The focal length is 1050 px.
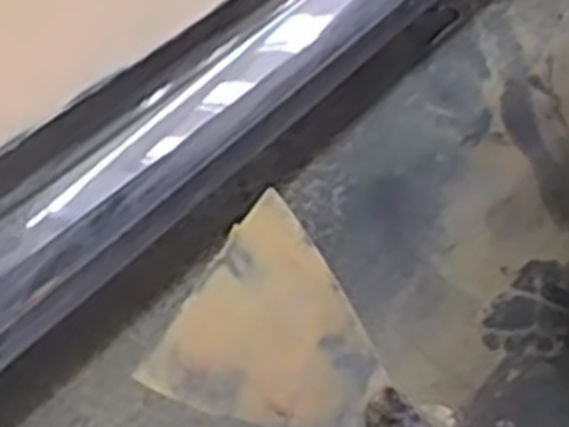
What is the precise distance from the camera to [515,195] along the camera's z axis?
3.705 feet

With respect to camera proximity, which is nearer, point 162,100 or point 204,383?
point 204,383

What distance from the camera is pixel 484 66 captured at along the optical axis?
4.077ft

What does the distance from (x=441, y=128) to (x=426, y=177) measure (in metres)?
0.069

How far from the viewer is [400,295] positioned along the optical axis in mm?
1066

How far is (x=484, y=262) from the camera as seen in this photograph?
1.079 meters

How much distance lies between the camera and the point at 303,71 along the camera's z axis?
72.0 cm

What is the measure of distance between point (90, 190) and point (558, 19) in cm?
83.5

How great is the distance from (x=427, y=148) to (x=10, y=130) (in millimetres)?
747

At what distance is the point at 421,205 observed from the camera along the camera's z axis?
3.728 feet

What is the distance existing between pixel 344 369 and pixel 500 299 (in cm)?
58.7

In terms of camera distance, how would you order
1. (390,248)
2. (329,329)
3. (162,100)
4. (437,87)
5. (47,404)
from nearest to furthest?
(329,329)
(162,100)
(47,404)
(390,248)
(437,87)

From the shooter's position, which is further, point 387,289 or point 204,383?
point 387,289

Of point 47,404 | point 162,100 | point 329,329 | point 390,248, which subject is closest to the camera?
point 329,329

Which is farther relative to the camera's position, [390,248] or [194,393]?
[390,248]

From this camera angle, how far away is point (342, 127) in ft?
4.060

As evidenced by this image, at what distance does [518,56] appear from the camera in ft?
4.113

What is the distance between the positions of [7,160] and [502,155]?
0.752 m

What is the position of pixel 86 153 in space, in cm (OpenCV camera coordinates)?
(-11.1, -3.4, 59.1)

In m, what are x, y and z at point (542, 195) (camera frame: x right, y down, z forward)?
(0.278, -0.019, 1.130)

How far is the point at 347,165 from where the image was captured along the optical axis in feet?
3.940

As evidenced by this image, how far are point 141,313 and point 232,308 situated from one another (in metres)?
0.584

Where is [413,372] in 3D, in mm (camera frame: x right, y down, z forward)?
(122, 151, 996)
